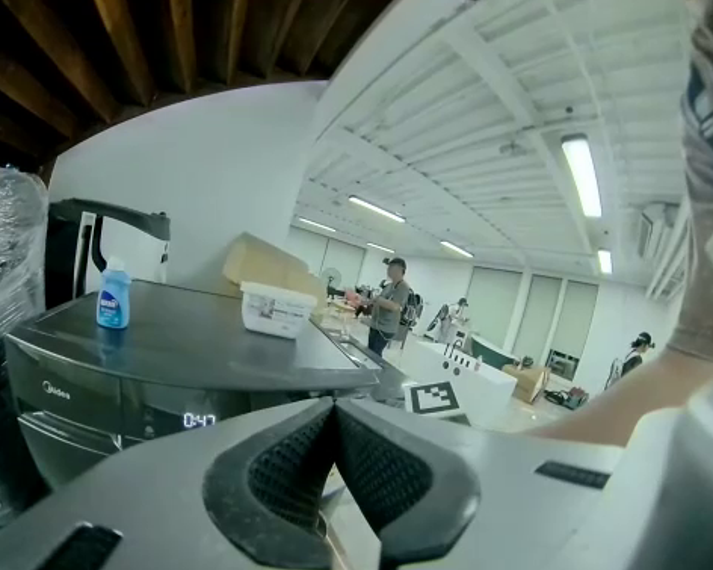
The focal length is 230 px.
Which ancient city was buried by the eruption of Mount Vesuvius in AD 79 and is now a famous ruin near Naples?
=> Pompeii was buried by that eruption.
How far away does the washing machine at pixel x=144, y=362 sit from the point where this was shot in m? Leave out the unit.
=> 0.21
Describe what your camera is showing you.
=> Dark gripper fingers are in front of a Midea appliance with a blue bottle and a white tub on top, in a bright white room where several people are working in the background.
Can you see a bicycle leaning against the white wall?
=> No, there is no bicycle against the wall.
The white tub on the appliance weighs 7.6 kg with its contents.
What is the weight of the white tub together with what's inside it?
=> The white tub and its contents weigh 7.6 kg.
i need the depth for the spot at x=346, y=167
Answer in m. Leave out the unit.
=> 3.13
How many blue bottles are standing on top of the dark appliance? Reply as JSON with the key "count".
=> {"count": 1}
